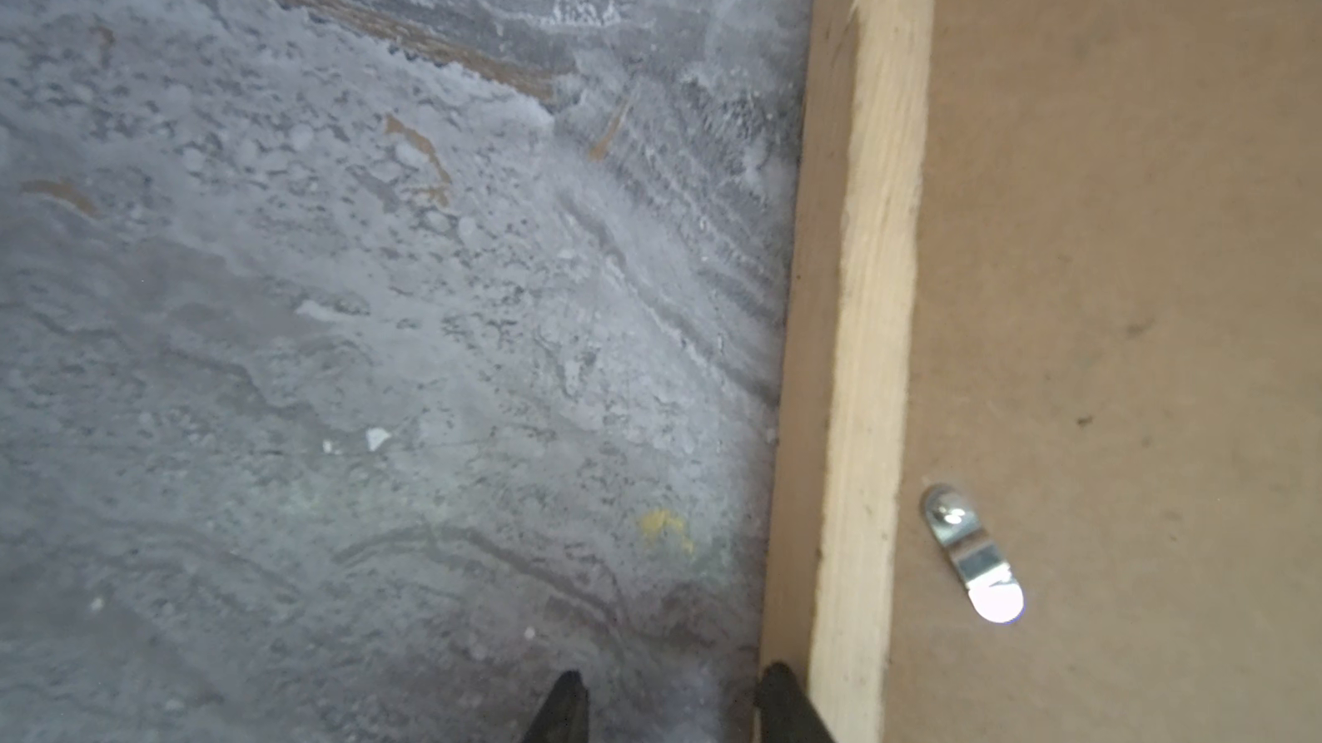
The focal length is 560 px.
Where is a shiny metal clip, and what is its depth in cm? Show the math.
Position in the image: (971, 557)
Endpoints: (934, 485), (1011, 621)
Apparent size = √((1011 − 934)² + (621 − 485)²) = 156 px
Actual size ≈ 3.2 cm
Distance = focal length × actual size ÷ apparent size = 560 × 3.2 ÷ 156 = 11.5 cm
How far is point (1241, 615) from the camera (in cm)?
12.8
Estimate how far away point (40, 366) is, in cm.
8.6
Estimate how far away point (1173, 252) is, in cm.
12.6
